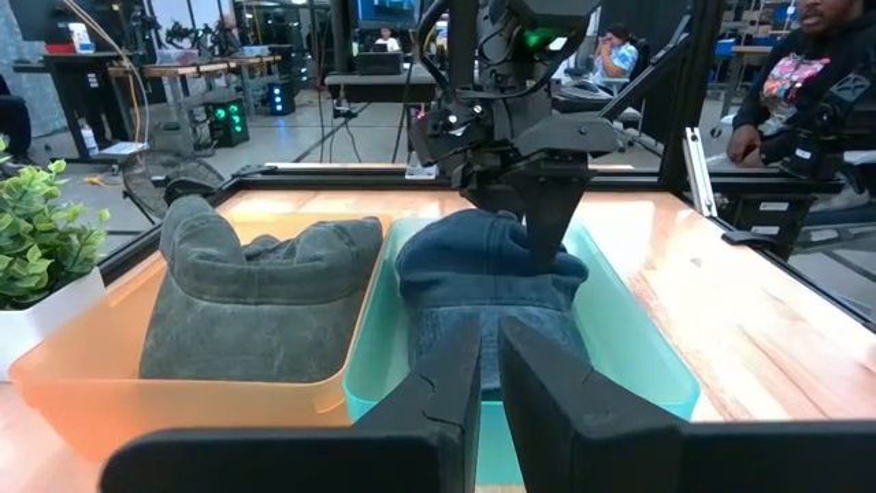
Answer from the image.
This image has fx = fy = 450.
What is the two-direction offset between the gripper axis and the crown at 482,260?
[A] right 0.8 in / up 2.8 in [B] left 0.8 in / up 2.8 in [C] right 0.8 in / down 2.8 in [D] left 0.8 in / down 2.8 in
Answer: C
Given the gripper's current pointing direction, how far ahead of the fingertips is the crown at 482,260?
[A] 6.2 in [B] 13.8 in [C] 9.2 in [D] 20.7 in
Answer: C
